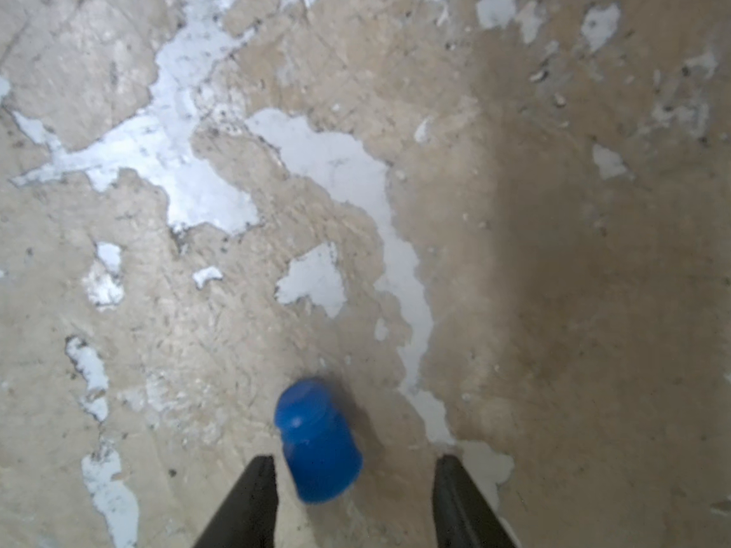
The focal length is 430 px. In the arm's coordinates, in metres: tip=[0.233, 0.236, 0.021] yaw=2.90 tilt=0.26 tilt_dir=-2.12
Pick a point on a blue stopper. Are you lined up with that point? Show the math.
Blue stopper: pixel (323, 456)
Spot straight below the gripper: (355, 481)
Error right in the image ≈ -0.008 m
Error up in the image ≈ 0.006 m
Image right, in the arm's axes = (cos(yaw), sin(yaw)) = (cos(2.90), sin(2.90)) = (-0.971, 0.239)
Image up, in the arm's axes = (-sin(yaw), cos(yaw)) = (-0.239, -0.971)
Move = error right × image right + error up × image up = -0.008 × (-0.971, 0.239) + 0.006 × (-0.239, -0.971) = (0.006, -0.008) m
New position = tip + move = (0.233, 0.236) + (0.006, -0.008) = (0.239, 0.228) m
Length of the move = √(0.006² + (-0.008)²) = 0.010 m
Lined up (within 0.02 m)? 0.010 < 0.02, so yes
